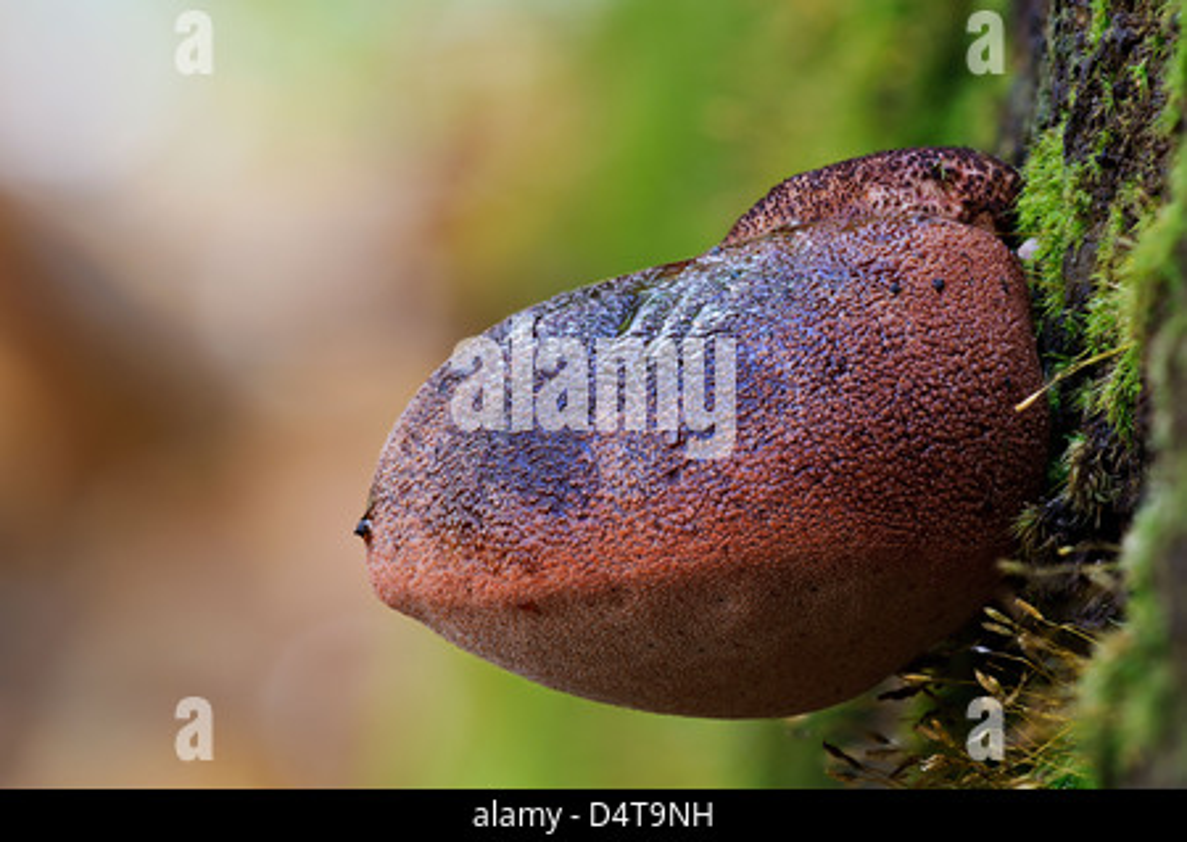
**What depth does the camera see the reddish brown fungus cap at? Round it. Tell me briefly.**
Close to 20 cm.

